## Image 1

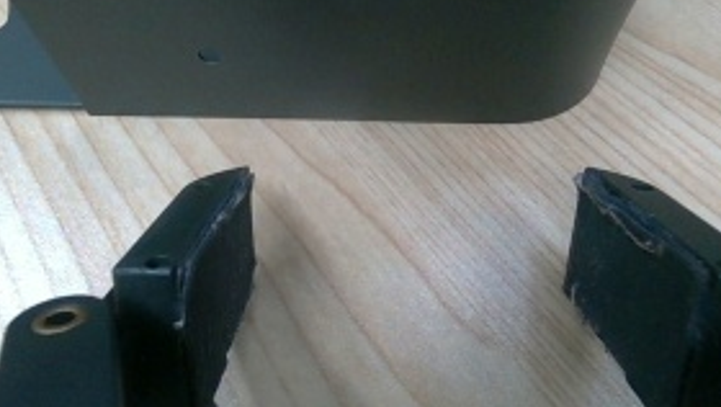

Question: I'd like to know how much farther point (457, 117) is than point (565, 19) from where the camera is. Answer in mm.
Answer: Just about 24 millimeters.

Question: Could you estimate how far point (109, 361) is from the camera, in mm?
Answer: It's 58 millimeters away.

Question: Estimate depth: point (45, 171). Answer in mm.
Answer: Estimated at 119 millimeters.

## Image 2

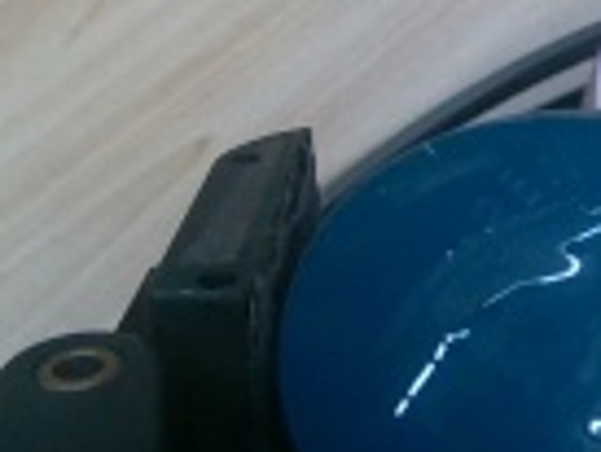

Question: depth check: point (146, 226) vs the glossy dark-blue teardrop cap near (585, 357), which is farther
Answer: Point (146, 226).

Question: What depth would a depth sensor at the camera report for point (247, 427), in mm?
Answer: That's 80 millimeters.

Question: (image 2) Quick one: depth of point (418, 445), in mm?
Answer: Looks like 73 millimeters.

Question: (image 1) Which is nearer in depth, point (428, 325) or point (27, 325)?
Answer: point (27, 325)

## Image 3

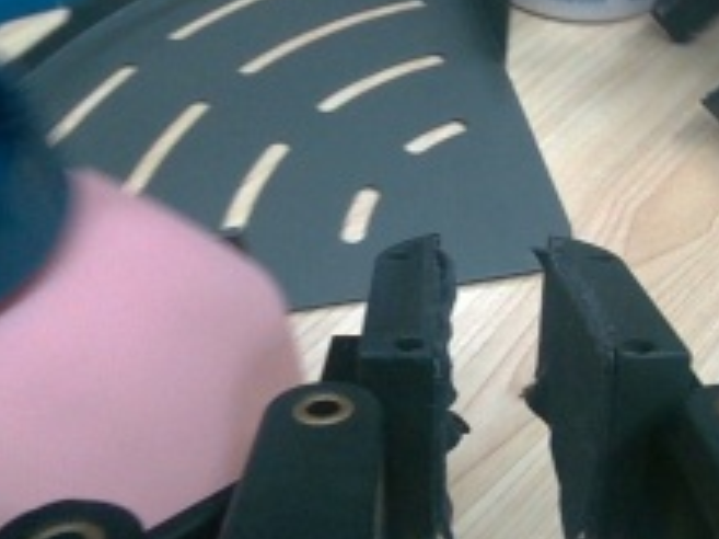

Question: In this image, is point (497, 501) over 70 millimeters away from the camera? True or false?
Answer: true

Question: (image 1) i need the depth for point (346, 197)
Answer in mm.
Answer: Estimated at 116 millimeters.

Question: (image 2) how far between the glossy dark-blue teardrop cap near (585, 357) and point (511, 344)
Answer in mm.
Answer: My estimate is 6 millimeters.

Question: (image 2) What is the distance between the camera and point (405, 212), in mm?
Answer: Approximately 79 millimeters.

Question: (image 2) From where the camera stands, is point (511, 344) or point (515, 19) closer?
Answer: Point (511, 344) is closer to the camera.

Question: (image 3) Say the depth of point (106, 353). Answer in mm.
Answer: It's 103 millimeters away.

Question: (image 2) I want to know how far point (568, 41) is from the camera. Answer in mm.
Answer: Depth: 192 millimeters.

